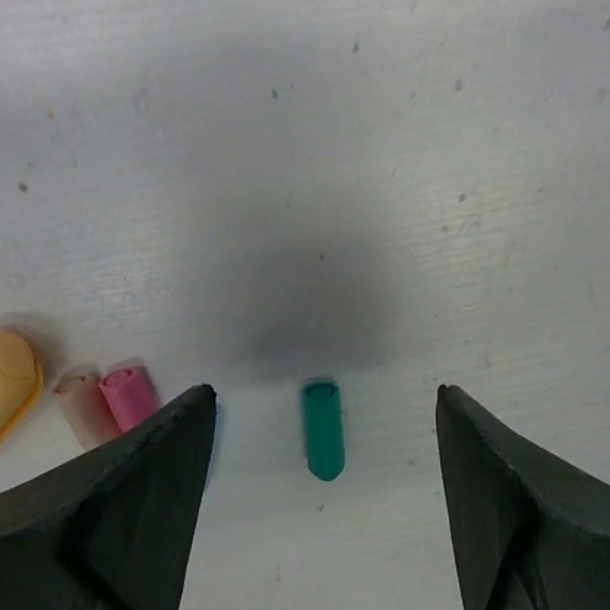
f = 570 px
the pink cap at (129, 394) side relative to gripper (left/right):
left
